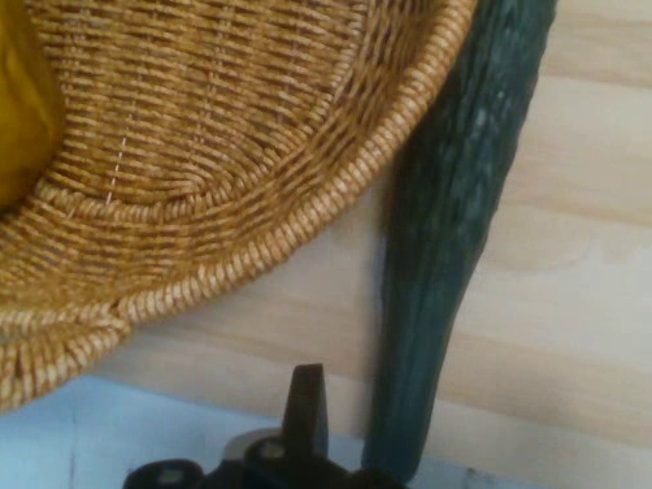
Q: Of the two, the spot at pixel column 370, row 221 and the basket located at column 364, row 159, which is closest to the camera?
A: The basket located at column 364, row 159
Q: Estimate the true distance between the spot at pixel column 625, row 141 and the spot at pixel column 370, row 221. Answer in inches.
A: 3.6 inches
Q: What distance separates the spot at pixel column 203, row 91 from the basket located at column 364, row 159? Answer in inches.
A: 4.3 inches
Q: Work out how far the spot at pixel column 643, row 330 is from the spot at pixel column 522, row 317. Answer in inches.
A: 1.6 inches
